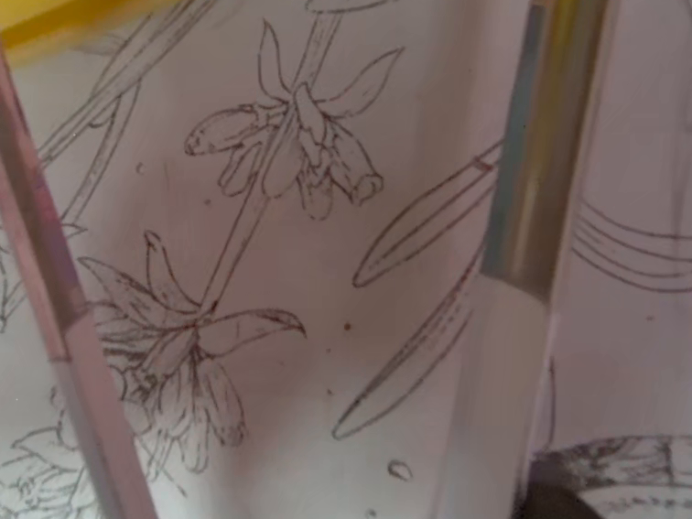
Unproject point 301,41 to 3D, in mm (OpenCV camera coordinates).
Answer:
(-9, -42, 123)

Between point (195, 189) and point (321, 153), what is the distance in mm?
27

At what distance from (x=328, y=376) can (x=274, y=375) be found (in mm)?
11

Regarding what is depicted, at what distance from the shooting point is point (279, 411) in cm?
13.2

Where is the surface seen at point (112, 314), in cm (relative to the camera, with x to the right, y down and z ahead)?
(-5.0, 1.1, 12.8)

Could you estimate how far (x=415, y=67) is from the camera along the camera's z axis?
125mm

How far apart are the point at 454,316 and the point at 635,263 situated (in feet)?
0.116

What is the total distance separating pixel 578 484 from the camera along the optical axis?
137 millimetres

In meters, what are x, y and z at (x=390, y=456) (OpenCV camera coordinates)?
(0.007, 0.036, 0.135)

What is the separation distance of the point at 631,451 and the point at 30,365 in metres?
0.123

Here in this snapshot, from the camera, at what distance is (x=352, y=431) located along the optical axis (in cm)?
13.4

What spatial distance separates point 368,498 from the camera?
0.135 metres

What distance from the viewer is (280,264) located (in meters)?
0.128

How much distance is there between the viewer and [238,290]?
0.422 feet

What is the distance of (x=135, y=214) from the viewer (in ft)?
0.411

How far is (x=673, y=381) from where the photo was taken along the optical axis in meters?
0.136

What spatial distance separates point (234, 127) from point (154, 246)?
2.9cm
